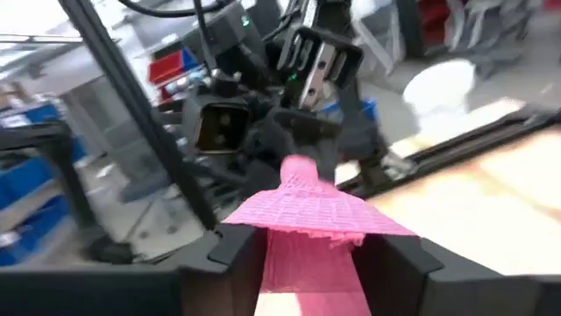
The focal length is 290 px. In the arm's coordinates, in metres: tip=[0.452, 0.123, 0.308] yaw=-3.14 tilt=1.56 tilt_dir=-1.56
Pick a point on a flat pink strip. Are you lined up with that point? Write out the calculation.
Flat pink strip: pixel (307, 215)
Spot straight below the gripper: below the picture
Gap right in the picture ~ 0.002 m
Gap up in the picture ~ -0.019 m (measured in the arm's xy plane; from this camera angle, the point appears above the landing spot)
Picture right, in the arm's axes = (cos(yaw), sin(yaw)) = (cos(-3.14), sin(-3.14)) = (-1.000, -0.002)
Picture up, in the arm's axes = (-sin(yaw), cos(yaw)) = (0.002, -1.000)
Move = gap right * picture right + gap up * picture up = 0.002 * (-1.000, -0.002) + (-0.019) * (0.002, -1.000) = (-0.002, 0.019) m
Goal = tip + move = (0.452, 0.123) + (-0.002, 0.019) = (0.450, 0.142) m
Length of the move = sqrt((-0.002)**2 + 0.019**2) = 0.019 m
Lined up (within 0.02 m)? 0.019 < 0.02, so yes
